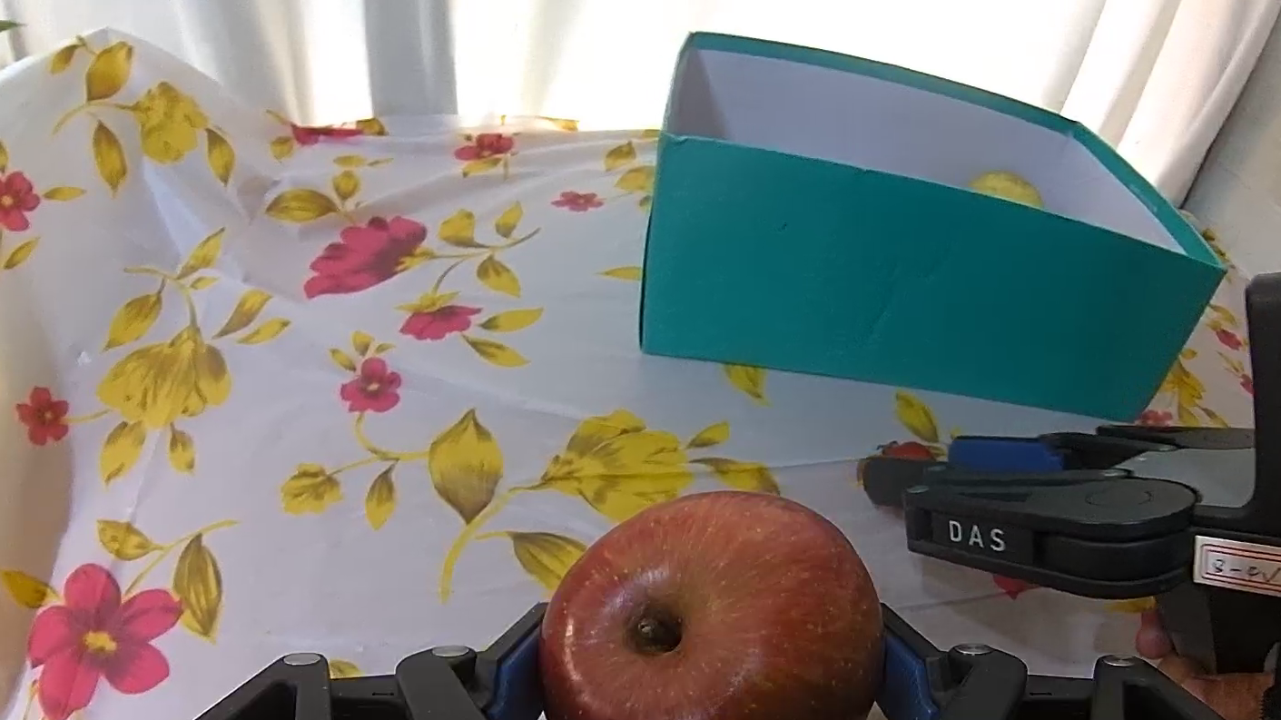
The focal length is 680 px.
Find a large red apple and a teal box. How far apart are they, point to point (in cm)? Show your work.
Large red apple: at (714, 641), depth ≈ 10.4 cm
Teal box: at (820, 231), depth ≈ 26.2 cm
Difference across the image ≈ 12.7 cm
Depth difference = 26.2 − 10.4 = 15.8 cm
Total distance = √(difference across the image² + depth difference²) = √(12.7² + 15.8²) = 20.3 cm
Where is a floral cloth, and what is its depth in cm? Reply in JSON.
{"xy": [330, 391], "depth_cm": 27.1}
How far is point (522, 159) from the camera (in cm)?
43.6
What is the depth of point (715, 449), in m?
0.280
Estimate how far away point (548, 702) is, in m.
0.113
